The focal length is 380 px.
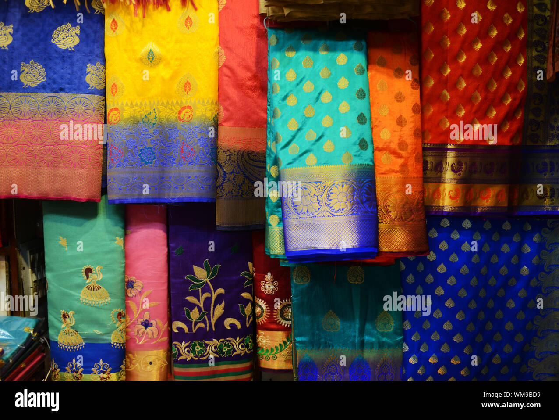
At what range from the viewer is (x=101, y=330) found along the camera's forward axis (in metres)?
1.45

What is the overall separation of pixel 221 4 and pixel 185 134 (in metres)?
0.47

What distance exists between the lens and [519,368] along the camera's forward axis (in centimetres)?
148

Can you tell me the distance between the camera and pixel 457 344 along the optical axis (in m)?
1.44

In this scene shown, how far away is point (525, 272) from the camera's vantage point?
4.79ft

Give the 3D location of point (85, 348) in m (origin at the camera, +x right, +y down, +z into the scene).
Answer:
(-0.74, 0.53, 1.46)

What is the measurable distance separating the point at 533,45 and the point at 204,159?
4.04ft

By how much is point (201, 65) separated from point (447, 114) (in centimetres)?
88

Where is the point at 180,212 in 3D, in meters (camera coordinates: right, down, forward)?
(-0.39, 0.01, 1.50)

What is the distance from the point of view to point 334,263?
1.41 m

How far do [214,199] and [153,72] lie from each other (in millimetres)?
498

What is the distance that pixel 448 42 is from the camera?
1.31 metres

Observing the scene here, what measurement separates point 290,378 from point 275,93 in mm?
1174

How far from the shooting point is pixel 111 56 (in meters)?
1.36

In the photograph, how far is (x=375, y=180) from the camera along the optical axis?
4.13 ft

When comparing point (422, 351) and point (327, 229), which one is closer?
point (327, 229)

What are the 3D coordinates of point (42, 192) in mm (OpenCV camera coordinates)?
(-860, -64, 1384)

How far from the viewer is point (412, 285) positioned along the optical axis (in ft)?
4.76

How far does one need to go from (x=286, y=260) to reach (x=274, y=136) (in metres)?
0.42

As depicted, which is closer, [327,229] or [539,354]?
[327,229]
